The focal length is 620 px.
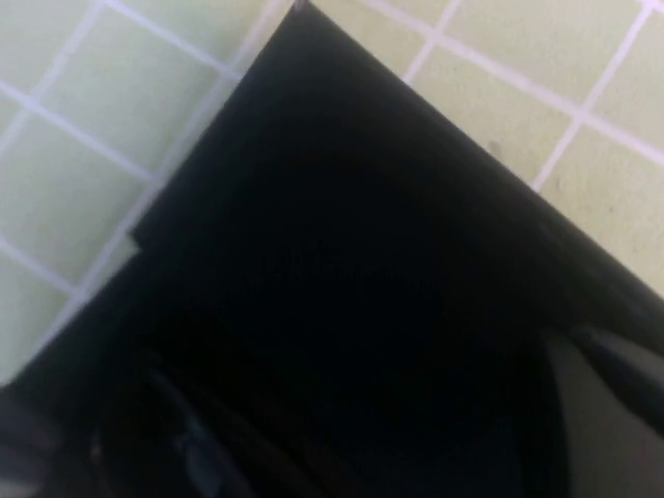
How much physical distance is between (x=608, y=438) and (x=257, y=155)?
126 mm

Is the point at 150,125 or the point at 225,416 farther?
the point at 150,125

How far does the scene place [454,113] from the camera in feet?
0.585

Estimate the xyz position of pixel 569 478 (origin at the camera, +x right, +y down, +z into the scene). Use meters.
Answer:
(0.025, 0.022, 0.063)

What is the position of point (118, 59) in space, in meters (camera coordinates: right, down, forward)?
(-0.061, -0.059, 0.189)

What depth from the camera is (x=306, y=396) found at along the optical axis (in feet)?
0.538

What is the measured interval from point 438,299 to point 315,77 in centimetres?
7.3

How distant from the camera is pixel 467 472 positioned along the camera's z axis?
159 mm

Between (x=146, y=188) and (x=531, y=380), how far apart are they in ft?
0.398

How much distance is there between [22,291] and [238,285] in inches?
2.53

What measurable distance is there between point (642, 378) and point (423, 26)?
124 mm

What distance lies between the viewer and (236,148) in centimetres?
17.9

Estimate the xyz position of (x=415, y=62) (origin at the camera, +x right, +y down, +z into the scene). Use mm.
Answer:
(27, -56, 180)

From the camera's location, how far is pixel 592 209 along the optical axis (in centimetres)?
17.1

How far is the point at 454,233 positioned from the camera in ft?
0.547

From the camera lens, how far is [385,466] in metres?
0.161

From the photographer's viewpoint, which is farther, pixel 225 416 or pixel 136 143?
pixel 136 143

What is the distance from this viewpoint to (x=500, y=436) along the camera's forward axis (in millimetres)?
159

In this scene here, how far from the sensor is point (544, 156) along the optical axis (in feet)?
0.573

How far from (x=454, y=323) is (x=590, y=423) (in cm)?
8.5
